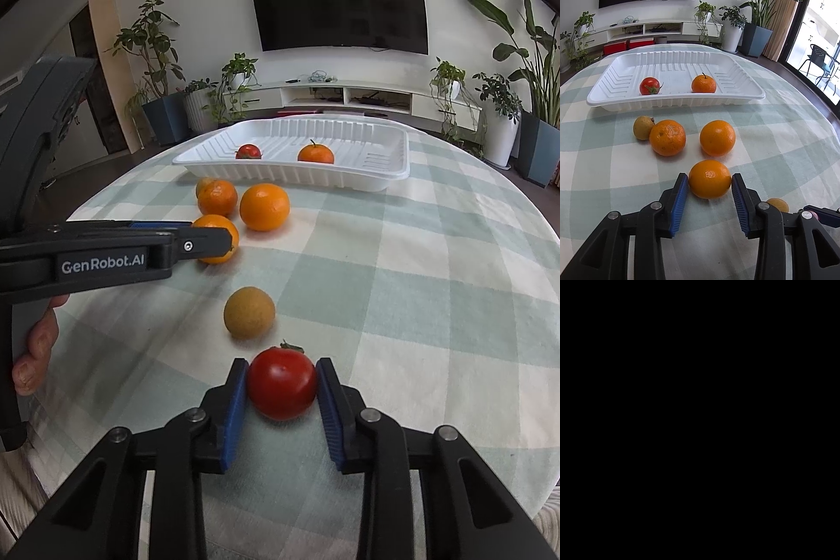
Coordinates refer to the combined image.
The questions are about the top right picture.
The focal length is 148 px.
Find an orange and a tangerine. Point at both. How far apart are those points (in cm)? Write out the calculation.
Orange: pixel (709, 175), depth ≈ 12.6 cm
Tangerine: pixel (704, 84), depth ≈ 23.3 cm
Offset in the image plane ≈ 12.5 cm
Depth offset = 23.3 - 12.6 = 10.7 cm
Total distance = √(offset in the image plane² + depth offset²) = √(12.5² + 10.7²) = 16.5 cm
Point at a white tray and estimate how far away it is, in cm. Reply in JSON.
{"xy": [675, 101], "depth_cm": 21.3}
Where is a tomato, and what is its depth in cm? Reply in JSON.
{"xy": [649, 86], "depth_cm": 21.2}
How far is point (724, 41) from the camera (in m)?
1.910
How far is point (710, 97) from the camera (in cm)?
21.0
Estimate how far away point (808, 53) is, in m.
2.092
